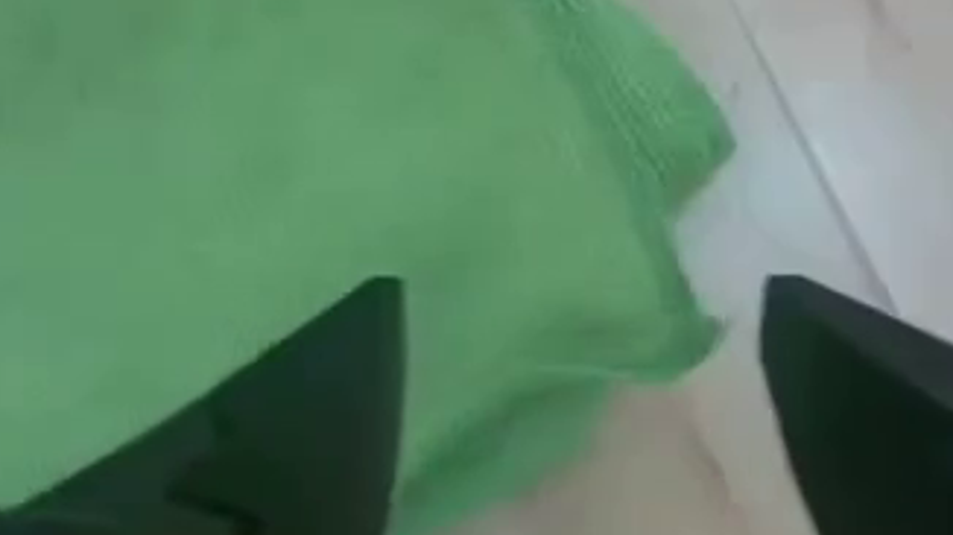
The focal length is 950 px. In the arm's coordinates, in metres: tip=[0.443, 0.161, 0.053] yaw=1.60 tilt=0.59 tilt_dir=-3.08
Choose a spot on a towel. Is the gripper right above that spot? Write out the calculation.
Towel: pixel (261, 80)
Where the gripper would land: (557, 332)
Gap right in the image ≈ -0.061 m
Gap up in the image ≈ 0.050 m
Image right, in the arm's axes = (cos(yaw), sin(yaw)) = (cos(1.60), sin(1.60)) = (-0.029, 1.000)
Image up, in the arm's axes = (-sin(yaw), cos(yaw)) = (-1.000, -0.029)
Move = gap right × image right + gap up × image up = -0.061 × (-0.029, 1.000) + 0.050 × (-1.000, -0.029) = (-0.048, -0.062) m
Target = tip + move = (0.443, 0.161) + (-0.048, -0.062) = (0.395, 0.099) m
Distance to move = √((-0.048)² + (-0.062)²) = 0.078 m
Lined up (within 0.02 m)? 0.078 ≥ 0.02, so no
